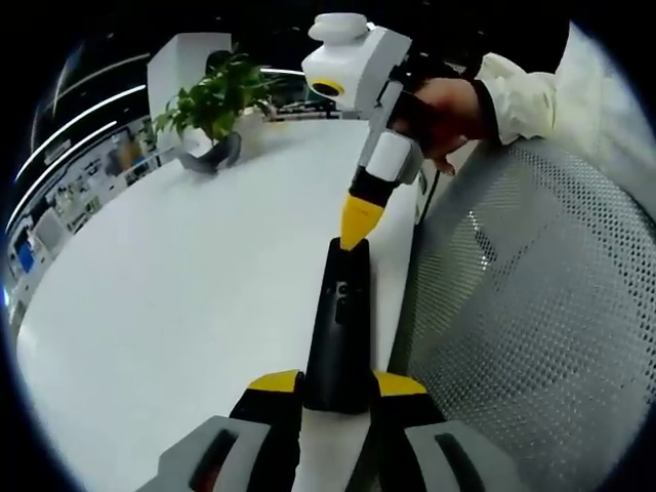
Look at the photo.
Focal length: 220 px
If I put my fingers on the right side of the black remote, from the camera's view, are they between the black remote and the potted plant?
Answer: No.
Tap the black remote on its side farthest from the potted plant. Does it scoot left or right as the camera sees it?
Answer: Left.
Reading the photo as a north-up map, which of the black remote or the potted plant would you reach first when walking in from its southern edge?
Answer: The black remote.
